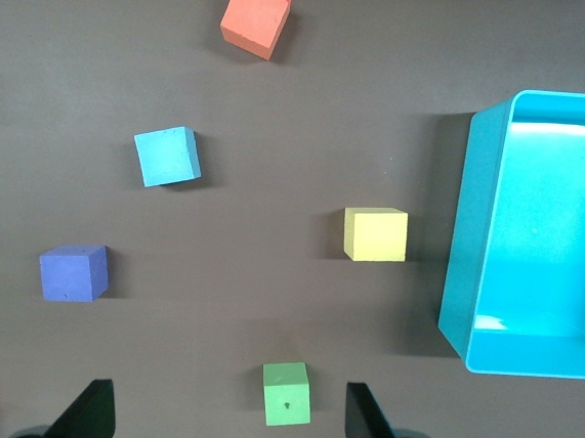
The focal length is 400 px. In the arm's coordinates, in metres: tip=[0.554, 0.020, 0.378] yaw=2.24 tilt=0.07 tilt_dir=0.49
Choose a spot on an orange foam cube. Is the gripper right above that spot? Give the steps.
Orange foam cube: pixel (253, 23)
Going straight down, the gripper lands at: (252, 239)
Offset right in the picture ≈ 0.006 m
Offset up in the picture ≈ 0.254 m
Picture right, in the arm's axes = (cos(yaw), sin(yaw)) = (cos(2.24), sin(2.24)) = (-0.620, 0.784)
Picture up, in the arm's axes = (-sin(yaw), cos(yaw)) = (-0.784, -0.620)
Move = offset right × picture right + offset up × picture up = 0.006 × (-0.620, 0.784) + 0.254 × (-0.784, -0.620) = (-0.203, -0.153) m
Goal = tip + move = (0.554, 0.020) + (-0.203, -0.153) = (0.351, -0.133) m
Distance to move = √((-0.203)² + (-0.153)²) = 0.254 m
Lined up (within 0.02 m)? 0.254 ≥ 0.02, so no
